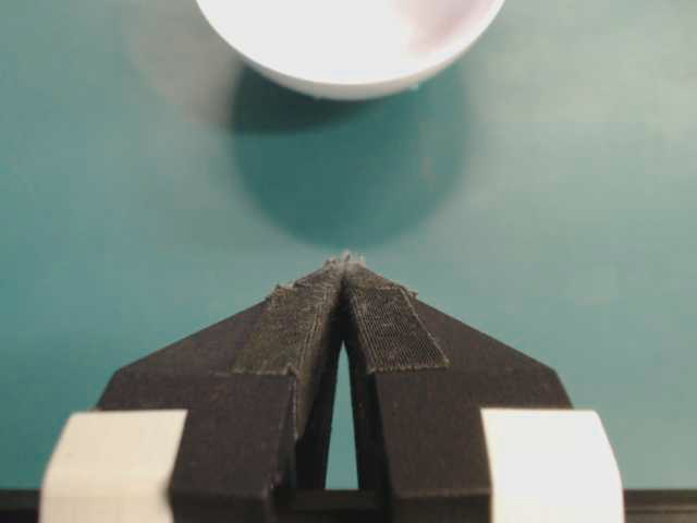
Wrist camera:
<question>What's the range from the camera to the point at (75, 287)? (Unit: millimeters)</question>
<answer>about 290 millimeters</answer>
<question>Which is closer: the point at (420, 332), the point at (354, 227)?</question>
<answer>the point at (420, 332)</answer>
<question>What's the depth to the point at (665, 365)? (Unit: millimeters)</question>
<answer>about 269 millimeters</answer>
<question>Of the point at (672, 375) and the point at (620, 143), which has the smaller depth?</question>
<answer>the point at (672, 375)</answer>
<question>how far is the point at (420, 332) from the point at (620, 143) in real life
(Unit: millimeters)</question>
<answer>about 261 millimeters</answer>
